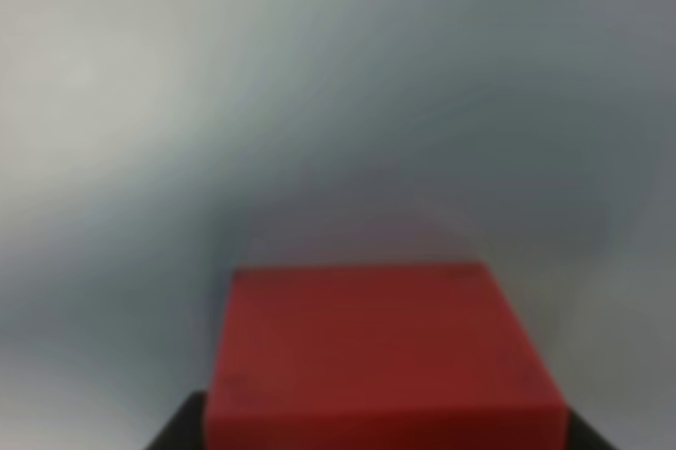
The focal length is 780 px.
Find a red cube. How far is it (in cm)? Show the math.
Location: (383, 393)
Opposite edges: (208, 399), (561, 399)
Apparent size = 561 − 208 = 353 px
Actual size ≈ 4.7 cm
Depth = focal length × actual size / apparent size = 780 × 4.7 / 353 = 10.4 cm
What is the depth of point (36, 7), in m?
0.122
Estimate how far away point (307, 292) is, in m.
0.132
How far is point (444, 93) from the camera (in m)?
0.127
